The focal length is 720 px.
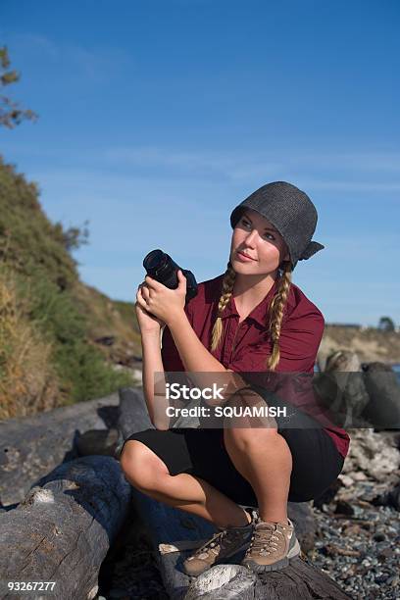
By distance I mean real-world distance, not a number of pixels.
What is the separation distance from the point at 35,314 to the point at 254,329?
20.8 feet

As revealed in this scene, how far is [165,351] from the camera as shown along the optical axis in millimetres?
3672

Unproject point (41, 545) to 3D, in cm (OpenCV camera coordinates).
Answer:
(-75, 116, 339)

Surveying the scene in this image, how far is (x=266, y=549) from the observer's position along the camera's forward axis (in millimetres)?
3404

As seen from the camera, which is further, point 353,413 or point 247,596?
point 353,413

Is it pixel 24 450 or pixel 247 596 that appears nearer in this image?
pixel 247 596

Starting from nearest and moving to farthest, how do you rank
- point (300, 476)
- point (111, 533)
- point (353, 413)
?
point (300, 476) → point (111, 533) → point (353, 413)

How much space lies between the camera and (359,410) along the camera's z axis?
27.0ft

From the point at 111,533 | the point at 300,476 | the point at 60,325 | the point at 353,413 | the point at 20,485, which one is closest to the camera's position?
the point at 300,476

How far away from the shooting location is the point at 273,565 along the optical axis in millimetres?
3395

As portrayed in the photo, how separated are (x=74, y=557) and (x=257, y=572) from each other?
0.92 metres

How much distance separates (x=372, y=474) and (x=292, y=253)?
434cm

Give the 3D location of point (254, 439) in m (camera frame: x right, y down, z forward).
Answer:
(0.24, 0.62, 3.22)

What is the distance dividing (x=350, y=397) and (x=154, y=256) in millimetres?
5419

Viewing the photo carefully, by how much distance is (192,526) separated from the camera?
13.7 ft

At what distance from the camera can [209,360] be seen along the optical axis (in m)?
3.29

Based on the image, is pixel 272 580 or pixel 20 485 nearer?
pixel 272 580

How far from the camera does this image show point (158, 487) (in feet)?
11.7

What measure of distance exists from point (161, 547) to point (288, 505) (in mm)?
1444

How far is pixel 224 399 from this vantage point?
337cm

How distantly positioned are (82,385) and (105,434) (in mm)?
2856

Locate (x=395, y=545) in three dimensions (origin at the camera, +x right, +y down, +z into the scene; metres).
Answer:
(1.39, 1.75, 5.12)

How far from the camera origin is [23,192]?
16.8 meters
